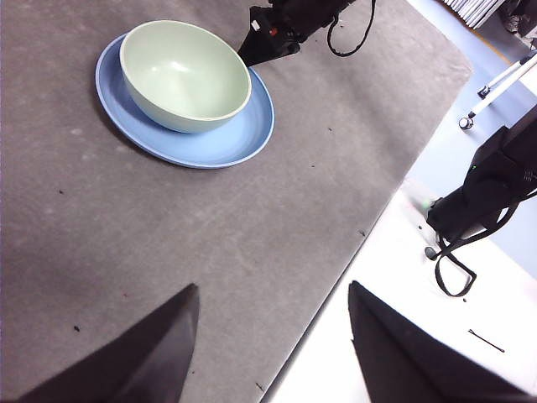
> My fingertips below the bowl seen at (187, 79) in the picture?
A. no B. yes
B.
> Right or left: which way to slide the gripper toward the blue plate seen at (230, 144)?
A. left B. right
A.
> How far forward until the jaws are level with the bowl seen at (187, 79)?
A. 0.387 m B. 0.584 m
A.
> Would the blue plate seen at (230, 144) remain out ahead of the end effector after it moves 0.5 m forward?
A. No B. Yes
A.
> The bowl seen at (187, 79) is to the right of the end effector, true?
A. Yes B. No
B.
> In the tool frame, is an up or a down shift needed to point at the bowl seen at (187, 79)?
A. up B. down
A.
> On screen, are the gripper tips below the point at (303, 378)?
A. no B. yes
A.
